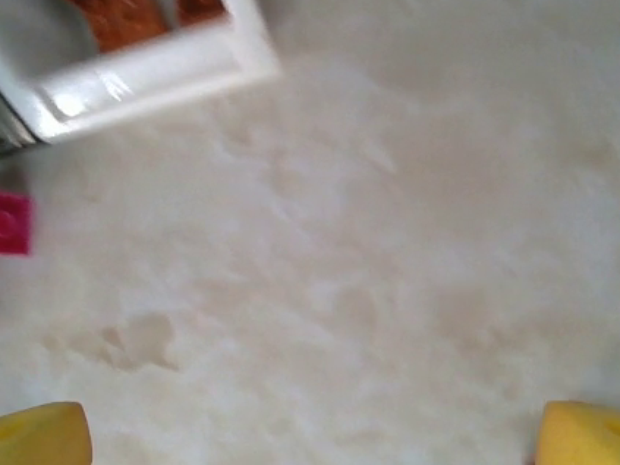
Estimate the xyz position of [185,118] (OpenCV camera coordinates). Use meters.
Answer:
(-0.061, -0.056, 0.281)

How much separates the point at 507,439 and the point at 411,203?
4.02 inches

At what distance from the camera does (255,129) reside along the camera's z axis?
270 millimetres

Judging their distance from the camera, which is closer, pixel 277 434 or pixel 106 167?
pixel 277 434

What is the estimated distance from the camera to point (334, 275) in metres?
0.254

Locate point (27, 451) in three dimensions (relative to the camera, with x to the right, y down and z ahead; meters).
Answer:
(-0.037, 0.028, 0.075)

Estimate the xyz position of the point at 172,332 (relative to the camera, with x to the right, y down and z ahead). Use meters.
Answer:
(-0.065, 0.047, 0.275)

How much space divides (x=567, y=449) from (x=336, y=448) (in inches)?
6.92

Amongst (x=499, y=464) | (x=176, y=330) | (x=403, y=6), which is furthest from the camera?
(x=176, y=330)

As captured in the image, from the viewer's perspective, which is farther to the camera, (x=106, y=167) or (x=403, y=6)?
(x=106, y=167)

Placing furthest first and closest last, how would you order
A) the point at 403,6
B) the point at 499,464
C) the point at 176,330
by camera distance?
the point at 176,330, the point at 403,6, the point at 499,464

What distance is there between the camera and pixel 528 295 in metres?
0.231

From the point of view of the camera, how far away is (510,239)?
9.21 inches

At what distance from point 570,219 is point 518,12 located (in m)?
0.090

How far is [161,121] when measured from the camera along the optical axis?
0.934 ft

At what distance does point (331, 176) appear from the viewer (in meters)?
0.258

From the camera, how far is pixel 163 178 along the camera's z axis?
0.282m

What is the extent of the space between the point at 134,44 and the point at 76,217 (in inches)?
3.68

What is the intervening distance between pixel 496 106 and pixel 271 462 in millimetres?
182

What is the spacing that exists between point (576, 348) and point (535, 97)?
0.333 ft

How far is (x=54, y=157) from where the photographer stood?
30.2cm

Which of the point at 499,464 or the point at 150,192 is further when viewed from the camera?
the point at 150,192

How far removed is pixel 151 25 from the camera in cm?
26.0
